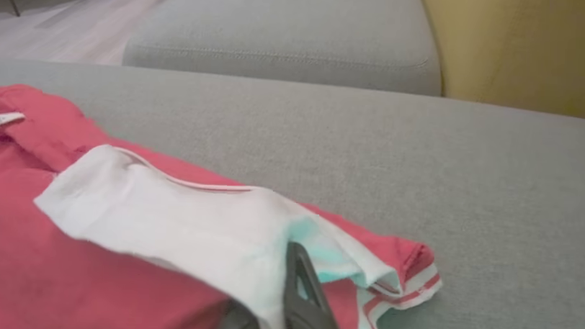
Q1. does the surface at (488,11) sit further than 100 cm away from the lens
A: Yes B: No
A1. B

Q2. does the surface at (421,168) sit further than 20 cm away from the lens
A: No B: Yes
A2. B

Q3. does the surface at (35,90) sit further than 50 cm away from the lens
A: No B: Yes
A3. A

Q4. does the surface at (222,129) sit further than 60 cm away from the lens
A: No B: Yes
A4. A

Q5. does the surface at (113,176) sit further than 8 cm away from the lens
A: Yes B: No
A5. A

